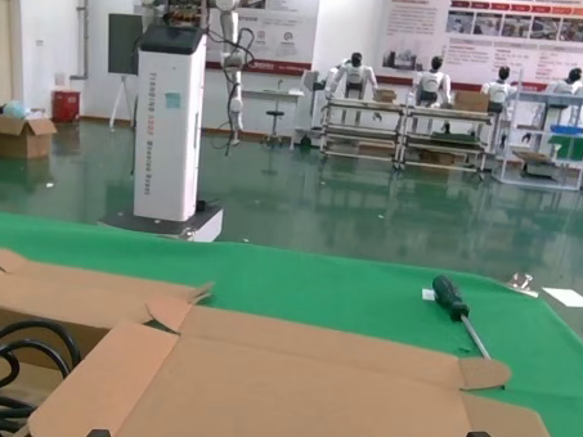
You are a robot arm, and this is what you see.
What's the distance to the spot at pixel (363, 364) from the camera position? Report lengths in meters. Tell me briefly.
It's 0.48m away.
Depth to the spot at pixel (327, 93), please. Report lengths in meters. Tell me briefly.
I'd estimate 6.15m.
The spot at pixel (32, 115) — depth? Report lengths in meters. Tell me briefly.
It's roughly 5.11m from the lens.
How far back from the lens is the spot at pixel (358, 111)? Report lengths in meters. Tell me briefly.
The depth is 6.09m.
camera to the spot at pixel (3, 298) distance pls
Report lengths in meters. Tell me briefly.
0.47m from the camera.
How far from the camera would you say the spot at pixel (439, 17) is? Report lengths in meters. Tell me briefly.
The camera is 6.19m from the spot at pixel (439, 17).
